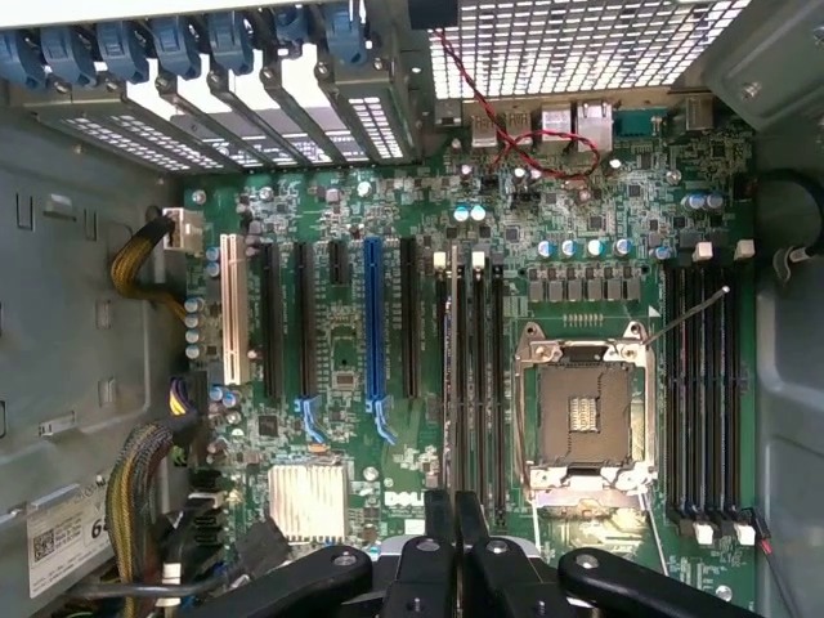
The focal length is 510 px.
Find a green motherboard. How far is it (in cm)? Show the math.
Position in the image: (362, 256)
Endpoints: (208, 373), (754, 363)
Size in pixels = √((754 - 208)² + (373 - 363)²) = 546 px
Physical size ≈ 30.9 cm
Distance = focal length × physical size / size in pixels = 510 × 30.9 / 546 = 28.9 cm
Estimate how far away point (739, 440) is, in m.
0.271
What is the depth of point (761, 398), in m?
0.270
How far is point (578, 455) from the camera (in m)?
0.282
